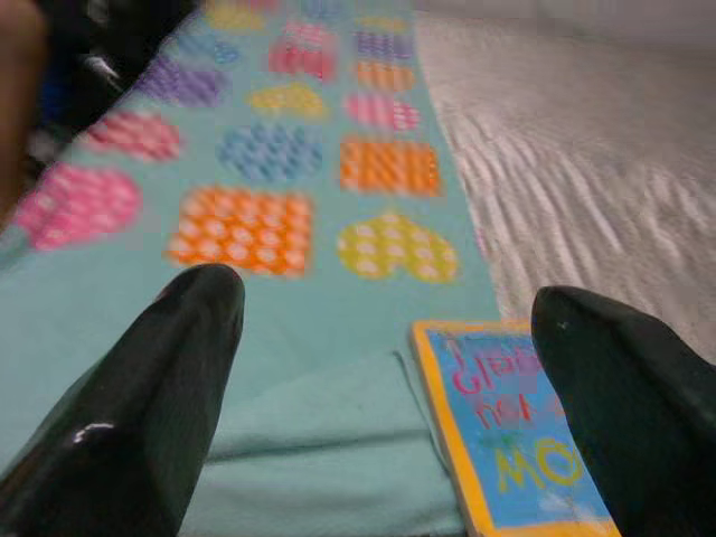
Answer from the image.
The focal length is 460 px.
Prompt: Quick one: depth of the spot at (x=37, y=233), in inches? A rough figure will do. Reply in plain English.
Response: Close to 17 inches.

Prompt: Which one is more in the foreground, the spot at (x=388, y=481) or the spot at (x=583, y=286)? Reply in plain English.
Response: The spot at (x=388, y=481), I think.

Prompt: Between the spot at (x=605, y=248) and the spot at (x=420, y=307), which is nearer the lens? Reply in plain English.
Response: The spot at (x=420, y=307) is in front.

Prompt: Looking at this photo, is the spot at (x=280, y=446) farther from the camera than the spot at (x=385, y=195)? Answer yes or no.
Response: no

